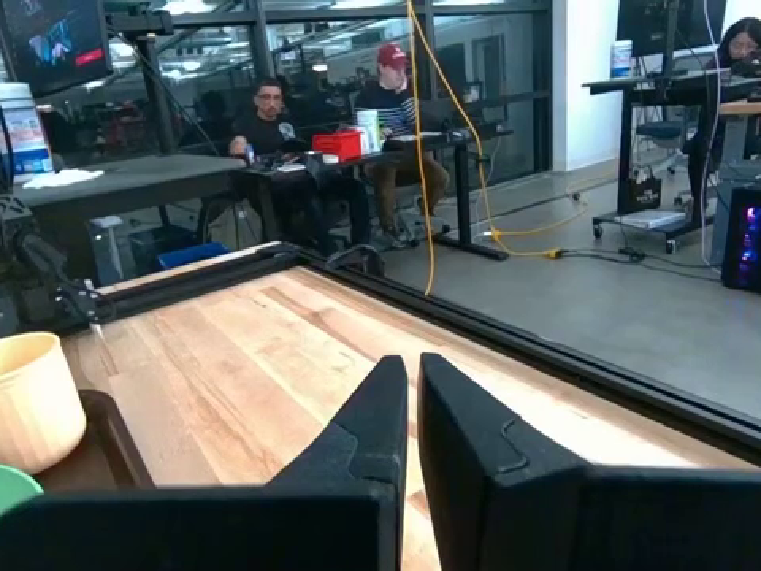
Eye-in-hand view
> Which edge of the image, left or right, is the cup @ [5, 390] closer to than the gripper is?
Left.
> Taking leftward in the camera view as positive, is the sideways position of the cup @ [5, 390] minus that of the gripper negative or positive?
Positive.
> Should the camera swing left or right to carry the tray @ [103, 465] away from the centre of the view?
Right.
